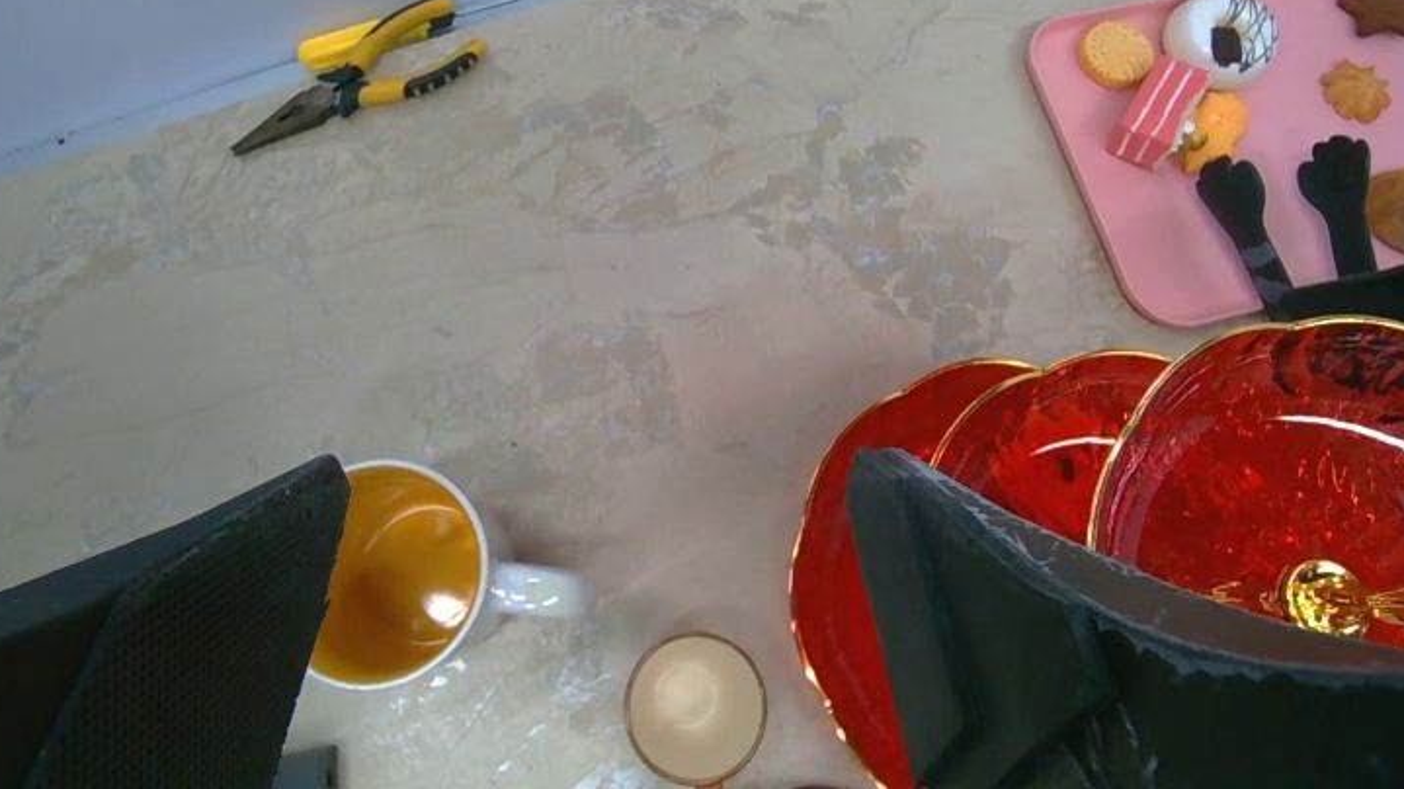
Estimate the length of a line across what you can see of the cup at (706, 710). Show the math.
Real size ≈ 6.4 cm
Endpoints: (625, 710), (766, 710)
Size in the image = 766 - 625 = 141 px
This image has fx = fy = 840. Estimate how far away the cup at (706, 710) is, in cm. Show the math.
Depth = focal length · real size / size in the image = 840 · 6.4 / 141 = 38.1 cm
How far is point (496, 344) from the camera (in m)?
0.478
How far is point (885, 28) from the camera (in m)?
0.556
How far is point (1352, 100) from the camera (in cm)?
55.1
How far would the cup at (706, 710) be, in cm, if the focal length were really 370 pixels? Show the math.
Depth = focal length · real size / size in the image = 370 · 6.4 / 141 = 16.8 cm
